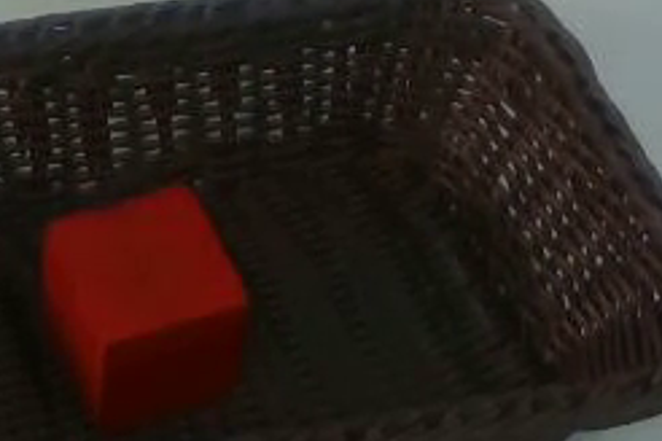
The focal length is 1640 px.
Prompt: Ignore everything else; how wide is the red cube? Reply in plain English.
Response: Looks like 0.061 m.

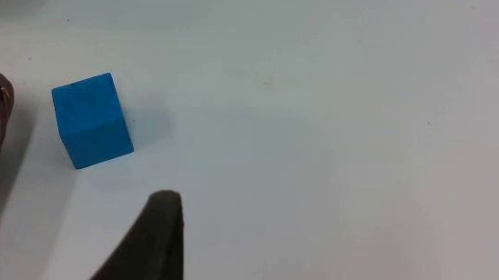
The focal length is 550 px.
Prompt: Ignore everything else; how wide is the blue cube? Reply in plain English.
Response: Looks like 0.048 m.

